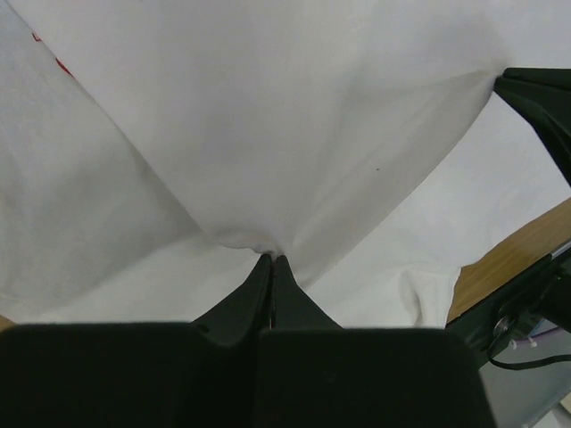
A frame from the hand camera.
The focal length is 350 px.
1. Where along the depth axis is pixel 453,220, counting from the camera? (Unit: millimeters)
268 mm
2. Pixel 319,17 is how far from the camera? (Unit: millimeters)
143 mm
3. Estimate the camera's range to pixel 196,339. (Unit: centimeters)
3.8 cm
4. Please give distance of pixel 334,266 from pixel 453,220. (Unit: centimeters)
11.4 cm
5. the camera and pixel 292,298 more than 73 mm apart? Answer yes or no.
Yes
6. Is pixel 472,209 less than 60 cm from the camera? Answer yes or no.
Yes
